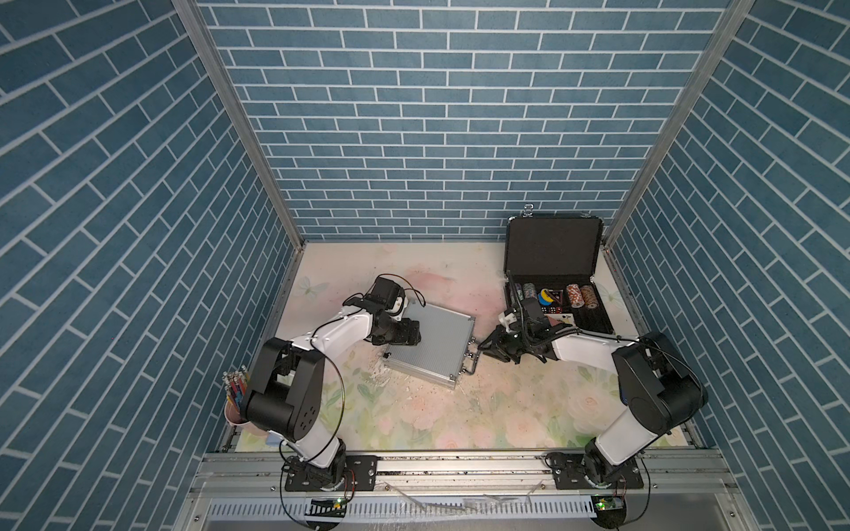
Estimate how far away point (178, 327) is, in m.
0.69
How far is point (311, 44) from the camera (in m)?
0.77
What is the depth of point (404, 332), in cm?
82.2
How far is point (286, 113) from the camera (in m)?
0.90
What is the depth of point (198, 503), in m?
0.72
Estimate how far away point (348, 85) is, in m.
0.84
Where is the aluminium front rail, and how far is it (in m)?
(218, 477), 0.761 m
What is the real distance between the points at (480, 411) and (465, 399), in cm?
4.9
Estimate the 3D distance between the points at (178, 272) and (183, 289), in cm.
3.9
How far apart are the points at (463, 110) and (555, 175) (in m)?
0.37
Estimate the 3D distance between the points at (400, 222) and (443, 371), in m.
0.59
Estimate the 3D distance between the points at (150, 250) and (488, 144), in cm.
85.0
